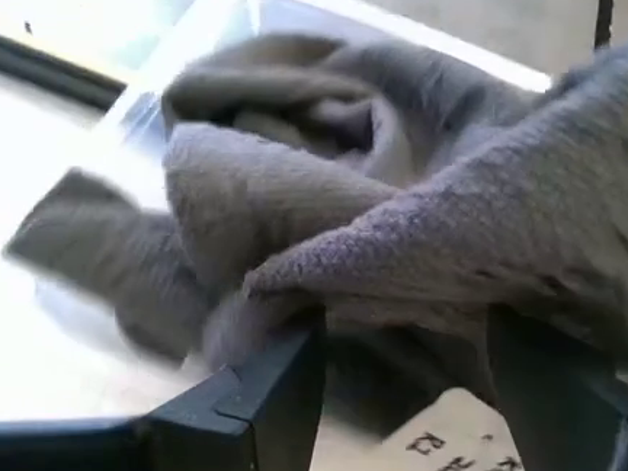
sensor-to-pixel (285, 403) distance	72 mm
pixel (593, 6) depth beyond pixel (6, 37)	1641 mm
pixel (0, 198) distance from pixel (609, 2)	2555 mm
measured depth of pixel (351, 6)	229 mm
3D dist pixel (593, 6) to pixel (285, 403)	2547 mm
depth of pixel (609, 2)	2049 mm
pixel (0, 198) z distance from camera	326 mm
